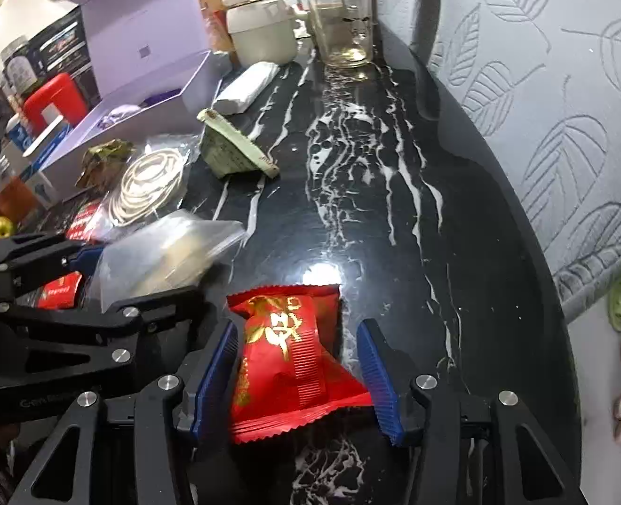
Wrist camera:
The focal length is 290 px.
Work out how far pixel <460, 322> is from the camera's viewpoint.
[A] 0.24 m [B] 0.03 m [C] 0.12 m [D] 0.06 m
C
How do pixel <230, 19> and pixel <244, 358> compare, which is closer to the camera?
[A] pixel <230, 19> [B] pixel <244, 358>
B
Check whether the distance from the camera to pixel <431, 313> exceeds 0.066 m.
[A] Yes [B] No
A
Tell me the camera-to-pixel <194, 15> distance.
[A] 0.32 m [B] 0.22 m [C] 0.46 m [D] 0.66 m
A
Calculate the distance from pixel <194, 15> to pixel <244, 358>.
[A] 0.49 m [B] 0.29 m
A
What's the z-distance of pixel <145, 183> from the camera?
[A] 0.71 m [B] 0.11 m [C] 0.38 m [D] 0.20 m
D
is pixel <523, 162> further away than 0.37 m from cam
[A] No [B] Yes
A
